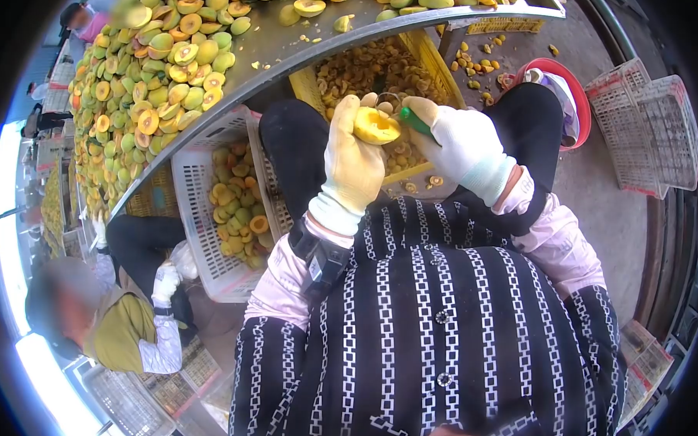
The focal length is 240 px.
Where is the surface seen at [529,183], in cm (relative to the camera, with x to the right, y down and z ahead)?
(18.8, -3.8, 19.3)

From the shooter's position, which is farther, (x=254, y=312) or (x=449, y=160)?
(x=254, y=312)

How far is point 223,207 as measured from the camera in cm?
73.2

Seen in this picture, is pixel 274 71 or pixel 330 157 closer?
pixel 330 157

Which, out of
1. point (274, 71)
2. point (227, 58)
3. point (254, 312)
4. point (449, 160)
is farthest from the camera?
point (227, 58)

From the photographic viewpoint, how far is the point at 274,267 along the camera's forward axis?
27.2 centimetres

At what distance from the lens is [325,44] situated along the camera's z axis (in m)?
0.309

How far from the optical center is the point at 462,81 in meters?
0.655

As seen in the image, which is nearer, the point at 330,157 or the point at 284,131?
the point at 330,157

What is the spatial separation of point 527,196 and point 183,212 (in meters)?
0.847

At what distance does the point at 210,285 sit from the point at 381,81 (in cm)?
84.9

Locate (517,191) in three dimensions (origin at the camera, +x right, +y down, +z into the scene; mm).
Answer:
(170, -28, 195)

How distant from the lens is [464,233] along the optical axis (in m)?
0.300

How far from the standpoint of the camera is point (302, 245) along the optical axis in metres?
0.260

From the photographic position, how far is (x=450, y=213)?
0.334 meters

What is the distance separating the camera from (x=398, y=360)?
159 mm

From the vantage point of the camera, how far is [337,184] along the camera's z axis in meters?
0.240

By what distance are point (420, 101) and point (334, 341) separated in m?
0.251

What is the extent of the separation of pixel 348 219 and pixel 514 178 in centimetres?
18.8

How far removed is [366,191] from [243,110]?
0.459m

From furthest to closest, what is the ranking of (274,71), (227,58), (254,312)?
(227,58) → (274,71) → (254,312)

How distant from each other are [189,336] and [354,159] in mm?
891

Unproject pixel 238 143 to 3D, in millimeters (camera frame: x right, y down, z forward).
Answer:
(-379, -258, 720)
